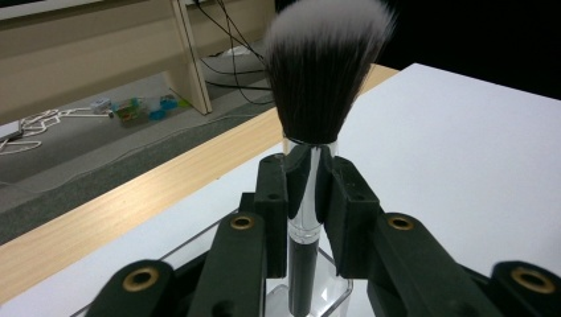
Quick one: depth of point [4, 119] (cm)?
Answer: Roughly 116 centimetres from the viewpoint.
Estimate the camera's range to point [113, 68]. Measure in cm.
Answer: I'd say 132 centimetres.
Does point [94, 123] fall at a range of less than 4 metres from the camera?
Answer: Yes
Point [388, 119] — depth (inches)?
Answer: About 15 inches from the camera.
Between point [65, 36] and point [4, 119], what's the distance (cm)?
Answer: Close to 42 centimetres.
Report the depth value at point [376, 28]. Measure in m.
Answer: Looks like 0.07 metres.
